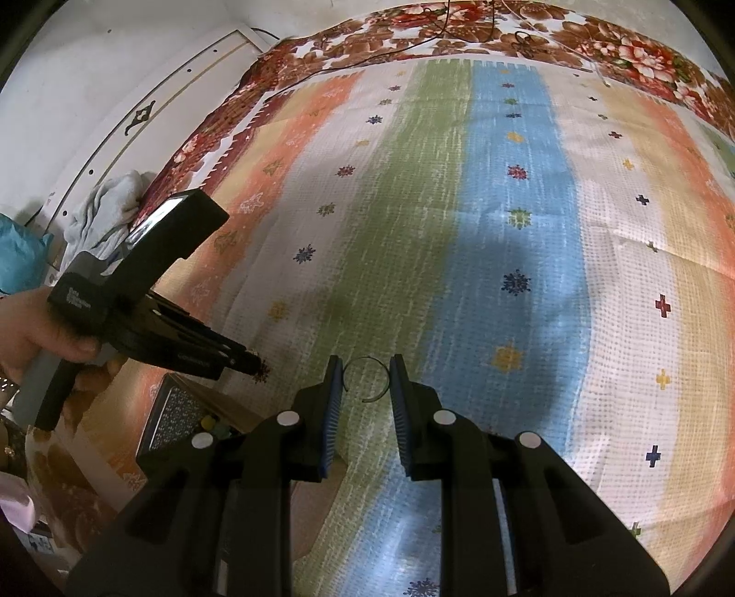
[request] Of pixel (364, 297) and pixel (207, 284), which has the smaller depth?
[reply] Pixel (364, 297)
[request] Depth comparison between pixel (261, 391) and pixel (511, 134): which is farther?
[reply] Pixel (511, 134)
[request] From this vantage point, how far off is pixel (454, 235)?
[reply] 22.4 cm
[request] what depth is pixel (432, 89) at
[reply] 34.3 cm
